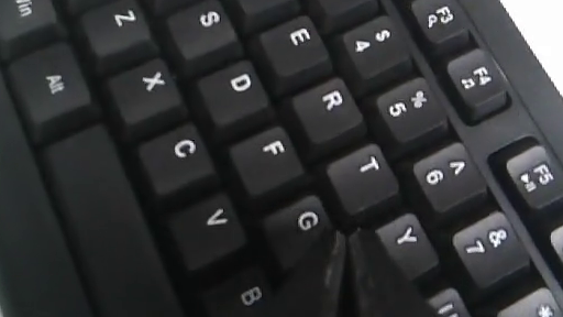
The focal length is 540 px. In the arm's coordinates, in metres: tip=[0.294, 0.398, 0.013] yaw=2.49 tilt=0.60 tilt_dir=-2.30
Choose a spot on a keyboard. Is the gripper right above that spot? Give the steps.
Keyboard: pixel (242, 93)
Where the gripper would land: (345, 300)
Offset right in the picture: about -0.026 m
Offset up in the picture: about 0.048 m
Picture right, in the arm's axes = (cos(yaw), sin(yaw)) = (cos(2.49), sin(2.49)) = (-0.795, 0.606)
Picture up, in the arm's axes = (-sin(yaw), cos(yaw)) = (-0.606, -0.795)
Move = offset right * picture right + offset up * picture up = -0.026 * (-0.795, 0.606) + 0.048 * (-0.606, -0.795) = (-0.008, -0.054) m
New position = tip + move = (0.294, 0.398) + (-0.008, -0.054) = (0.286, 0.344) m
Distance to move = sqrt((-0.008)^2 + (-0.054)^2) = 0.055 m
Lined up (within 0.02 m)? 0.055 >= 0.02, so no
